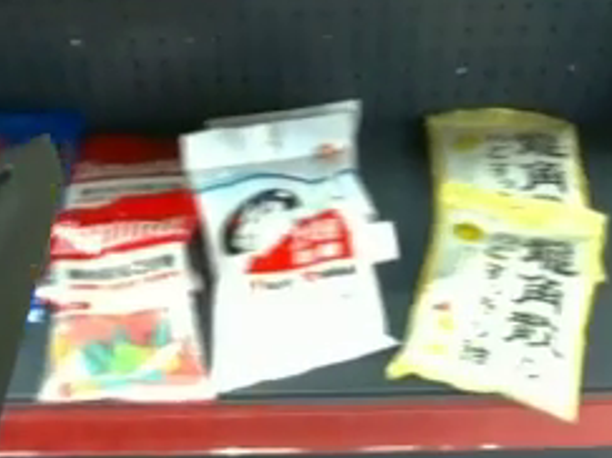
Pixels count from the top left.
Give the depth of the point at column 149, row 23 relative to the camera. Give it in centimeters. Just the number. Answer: 70.6
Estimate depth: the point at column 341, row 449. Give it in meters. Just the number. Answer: 0.625
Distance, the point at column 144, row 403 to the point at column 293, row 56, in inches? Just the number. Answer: 12.7
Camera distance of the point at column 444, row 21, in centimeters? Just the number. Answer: 70.4
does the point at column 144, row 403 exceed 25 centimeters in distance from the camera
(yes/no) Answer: yes
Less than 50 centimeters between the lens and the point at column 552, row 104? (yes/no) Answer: no
